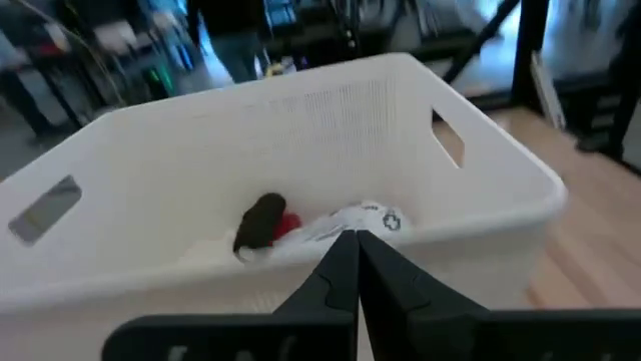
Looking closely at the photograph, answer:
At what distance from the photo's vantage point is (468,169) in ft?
0.755

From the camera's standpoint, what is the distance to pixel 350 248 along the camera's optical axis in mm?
89

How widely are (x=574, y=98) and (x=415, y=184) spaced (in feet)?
1.819

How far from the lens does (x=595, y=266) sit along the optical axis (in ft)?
1.115

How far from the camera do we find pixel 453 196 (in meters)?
0.260

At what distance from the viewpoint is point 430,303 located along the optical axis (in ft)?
0.198

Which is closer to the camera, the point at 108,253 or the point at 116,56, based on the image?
the point at 108,253

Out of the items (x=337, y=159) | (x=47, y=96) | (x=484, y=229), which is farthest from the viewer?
(x=47, y=96)

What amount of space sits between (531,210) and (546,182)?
28mm

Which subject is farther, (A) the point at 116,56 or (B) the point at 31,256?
(A) the point at 116,56

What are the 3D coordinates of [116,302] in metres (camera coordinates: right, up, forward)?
(-0.090, -0.052, 0.141)

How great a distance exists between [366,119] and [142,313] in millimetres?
311

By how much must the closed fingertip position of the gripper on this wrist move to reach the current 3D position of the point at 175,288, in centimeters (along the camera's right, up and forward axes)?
(-7.3, -2.5, 2.8)

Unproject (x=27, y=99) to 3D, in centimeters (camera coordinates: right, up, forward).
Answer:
(-320.4, 91.2, 347.9)

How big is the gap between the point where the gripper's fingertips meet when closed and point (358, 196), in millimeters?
328

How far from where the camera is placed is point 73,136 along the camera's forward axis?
32.8cm

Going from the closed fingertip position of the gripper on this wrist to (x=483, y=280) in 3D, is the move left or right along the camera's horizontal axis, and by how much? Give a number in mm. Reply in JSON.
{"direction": "right", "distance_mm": 64}

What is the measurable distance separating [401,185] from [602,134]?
0.612 metres

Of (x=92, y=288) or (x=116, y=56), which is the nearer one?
(x=92, y=288)

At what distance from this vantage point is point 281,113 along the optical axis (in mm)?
388

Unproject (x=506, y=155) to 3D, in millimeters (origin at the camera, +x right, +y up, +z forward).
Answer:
(102, 16, 180)

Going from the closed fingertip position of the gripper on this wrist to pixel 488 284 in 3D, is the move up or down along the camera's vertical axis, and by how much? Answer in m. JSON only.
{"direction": "down", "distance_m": 0.028}

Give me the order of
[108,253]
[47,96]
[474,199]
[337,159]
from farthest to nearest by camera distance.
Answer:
[47,96] → [337,159] → [108,253] → [474,199]

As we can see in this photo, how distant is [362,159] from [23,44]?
4554 millimetres

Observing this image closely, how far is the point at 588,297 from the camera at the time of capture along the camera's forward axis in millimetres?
314

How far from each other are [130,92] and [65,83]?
2.166 ft

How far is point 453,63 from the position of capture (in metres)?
0.697
